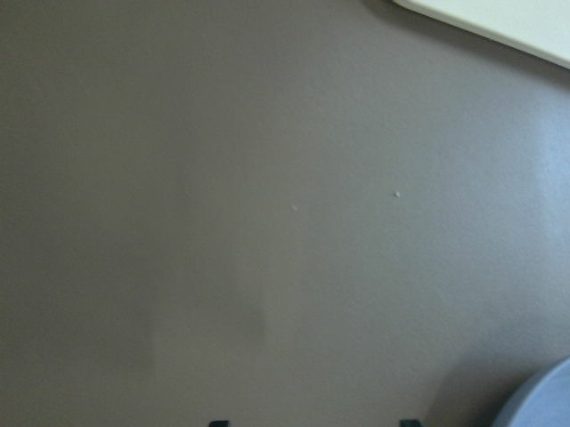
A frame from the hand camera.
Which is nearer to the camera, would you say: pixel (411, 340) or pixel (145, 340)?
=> Of pixel (411, 340) and pixel (145, 340), the one in front from the camera's view is pixel (145, 340).
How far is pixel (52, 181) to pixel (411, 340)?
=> Between pixel (52, 181) and pixel (411, 340), the distance is 0.206 meters.
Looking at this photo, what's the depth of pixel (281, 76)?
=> In this image, the depth of pixel (281, 76) is roughly 0.235 meters.
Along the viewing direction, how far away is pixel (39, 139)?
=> Looking through the camera, pixel (39, 139) is about 0.190 meters away.
